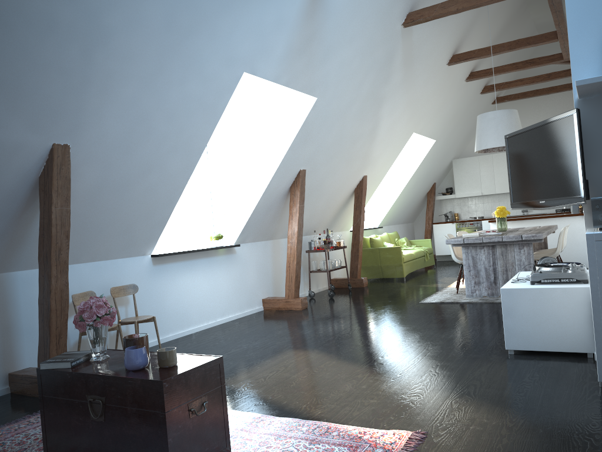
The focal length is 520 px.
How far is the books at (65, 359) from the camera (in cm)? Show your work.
Edge pixels: (41, 362), (89, 359)
Actual size ~ 26.0 cm
Apparent size = sqrt((89 - 41)**2 + (362 - 359)**2) = 48 px
Distance = focal length * actual size / apparent size = 520 * 26.0 / 48 = 281.7 cm
